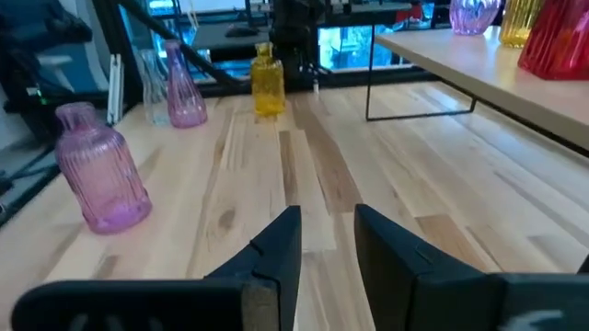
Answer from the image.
Q1. Should the TCP slide left or right to align with the red vase @ column 555, row 54?
Options: right | left
A1. right

Q2. The pink vase @ column 97, row 165 sits on which side of the fingers, left or right?
Options: left | right
A2. left

Q3. How far is the pink vase @ column 97, row 165 from where the picture was taken?
Options: 42.0 cm | 28.1 cm | 18.8 cm
A3. 28.1 cm

Q4. Estimate how much forward motion is left before the fingertips draw level with the red vase @ column 555, row 54.
Options: 27.8 cm | 14.0 cm
A4. 14.0 cm

